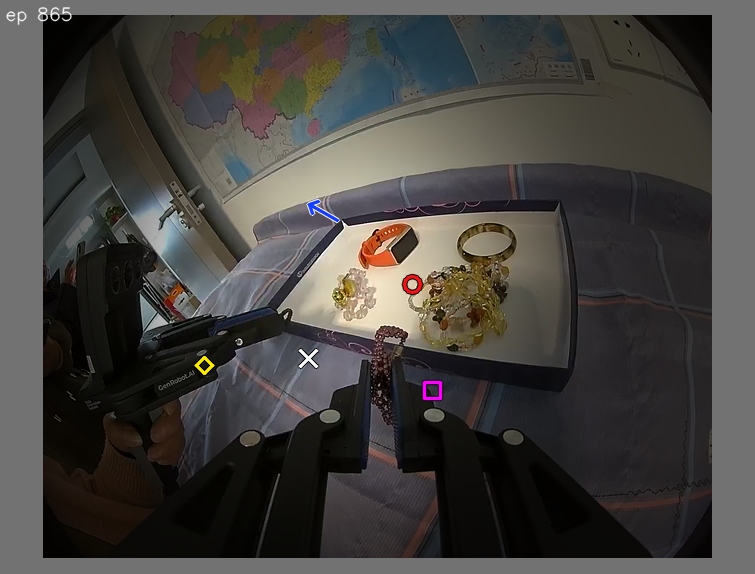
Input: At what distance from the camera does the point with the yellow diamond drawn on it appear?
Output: Roughly 4.8 inches
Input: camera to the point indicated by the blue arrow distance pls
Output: Roughly 19.2 inches
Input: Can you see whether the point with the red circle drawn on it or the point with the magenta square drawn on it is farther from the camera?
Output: The point with the red circle drawn on it
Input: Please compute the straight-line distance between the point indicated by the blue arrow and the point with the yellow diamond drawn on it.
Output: Roughly 17.4 inches
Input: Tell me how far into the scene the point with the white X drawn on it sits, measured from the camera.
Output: Roughly 9.5 inches
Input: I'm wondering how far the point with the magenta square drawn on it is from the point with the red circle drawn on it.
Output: Roughly 4.4 inches
